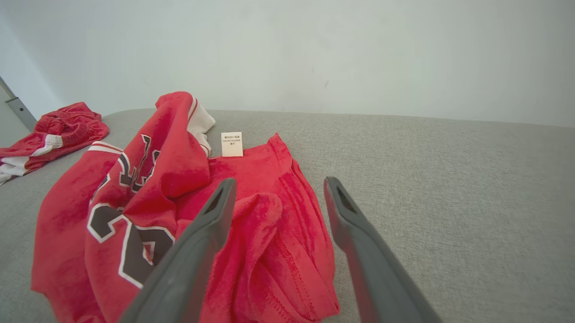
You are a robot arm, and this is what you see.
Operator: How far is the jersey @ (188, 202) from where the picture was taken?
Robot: 225 millimeters
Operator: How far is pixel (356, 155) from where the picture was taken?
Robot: 273 millimeters
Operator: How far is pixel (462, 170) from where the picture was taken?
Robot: 235 millimeters
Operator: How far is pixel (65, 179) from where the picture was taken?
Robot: 216 millimeters
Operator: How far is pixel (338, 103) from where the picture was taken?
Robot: 561 millimeters
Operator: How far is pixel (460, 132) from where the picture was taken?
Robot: 309 millimeters
